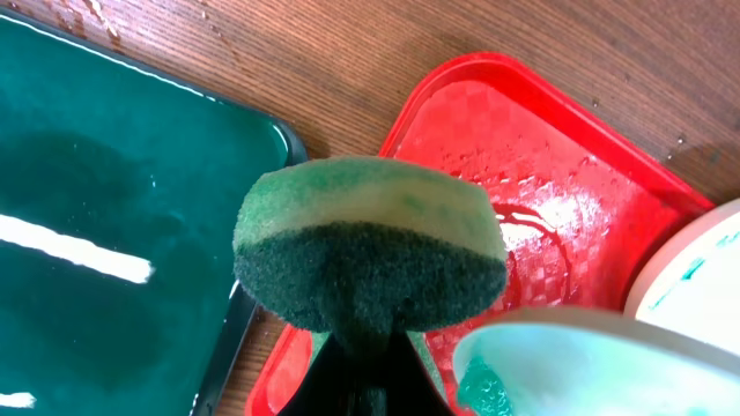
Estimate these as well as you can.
Work out how far the spot at pixel column 75, row 96 is from the camera's viewpoint.

approximately 17.3 centimetres

I want to know how far the spot at pixel column 319, row 213 is from the camera.

approximately 7.4 centimetres

Tell me the distance between the camera and the spot at pixel column 364, row 228.

approximately 7.2 centimetres

Determine whether the spot at pixel column 320, row 58 is located at a distance greater than 10 centimetres from the camera. Return a boolean.

true

The spot at pixel column 429, row 60 is how far from the camera?

approximately 20.8 centimetres

Estimate how far from the lens the spot at pixel column 438, row 60 is.

approximately 20.9 centimetres

